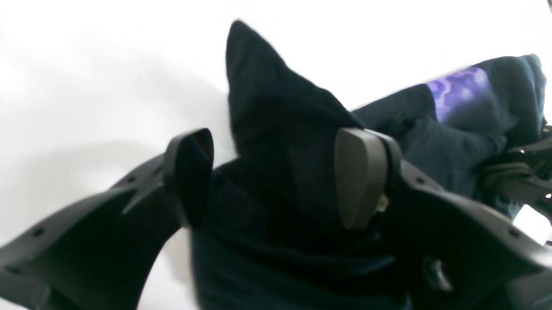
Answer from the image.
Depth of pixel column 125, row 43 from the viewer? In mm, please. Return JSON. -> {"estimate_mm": 125}
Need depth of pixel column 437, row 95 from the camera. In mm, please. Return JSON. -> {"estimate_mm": 215}
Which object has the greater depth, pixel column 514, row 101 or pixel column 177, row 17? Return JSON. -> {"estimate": "pixel column 514, row 101"}
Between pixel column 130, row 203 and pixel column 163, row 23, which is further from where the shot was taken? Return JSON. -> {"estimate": "pixel column 163, row 23"}
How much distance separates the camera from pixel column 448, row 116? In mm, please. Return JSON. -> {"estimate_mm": 219}
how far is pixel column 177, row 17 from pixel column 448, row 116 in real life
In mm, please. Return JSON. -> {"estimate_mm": 237}
